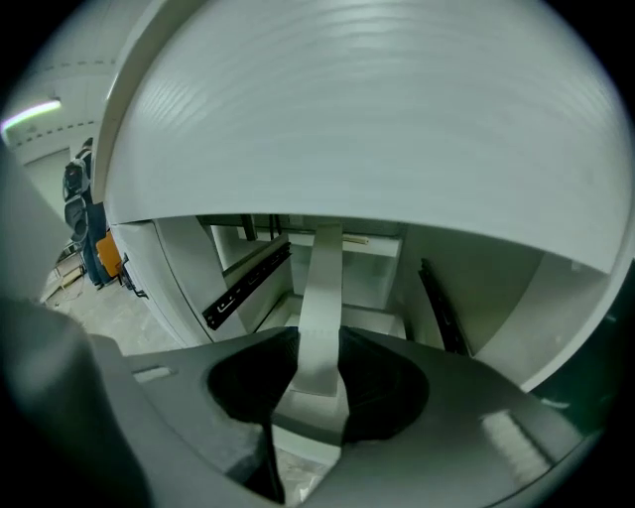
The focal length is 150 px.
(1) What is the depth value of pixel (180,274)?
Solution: 12.4 centimeters
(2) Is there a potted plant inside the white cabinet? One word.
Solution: No
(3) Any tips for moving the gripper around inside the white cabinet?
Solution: Go slowly and avoid hitting the side walls
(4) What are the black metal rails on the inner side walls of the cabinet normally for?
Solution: Letting a drawer slide in and out
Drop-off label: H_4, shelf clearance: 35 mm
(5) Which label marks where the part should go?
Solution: H_4
